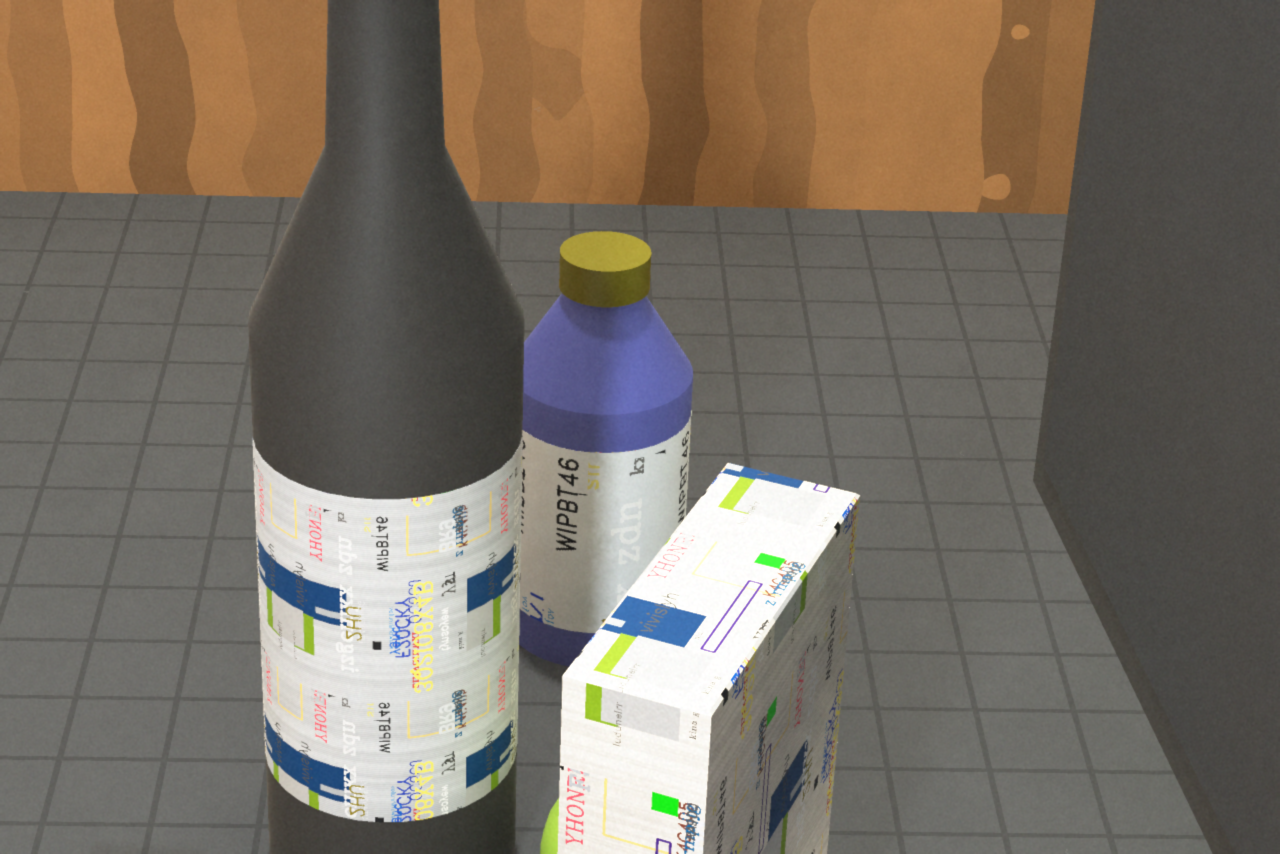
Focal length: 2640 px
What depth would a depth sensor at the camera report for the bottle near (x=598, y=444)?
about 34.1 inches

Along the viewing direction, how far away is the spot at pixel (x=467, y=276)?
about 27.8 inches

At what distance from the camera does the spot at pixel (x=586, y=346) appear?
about 33.9 inches

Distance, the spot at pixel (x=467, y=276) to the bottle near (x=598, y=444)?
about 6.7 inches

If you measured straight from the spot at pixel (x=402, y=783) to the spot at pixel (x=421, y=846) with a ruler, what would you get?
about 1.0 inches

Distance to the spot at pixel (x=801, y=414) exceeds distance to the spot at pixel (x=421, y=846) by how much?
about 11.6 inches

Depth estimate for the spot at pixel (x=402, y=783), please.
about 30.0 inches

